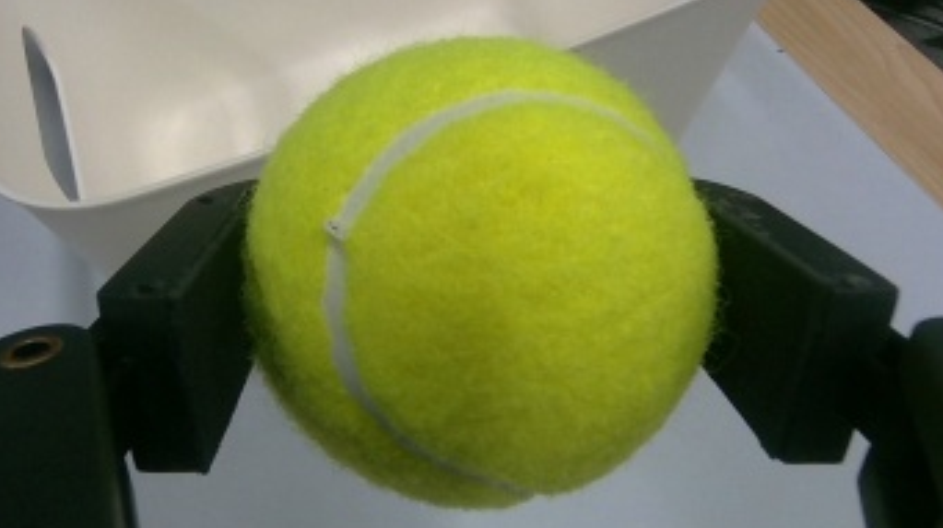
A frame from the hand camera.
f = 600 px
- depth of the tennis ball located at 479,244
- 0.068 m
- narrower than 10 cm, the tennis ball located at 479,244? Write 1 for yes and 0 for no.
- 1
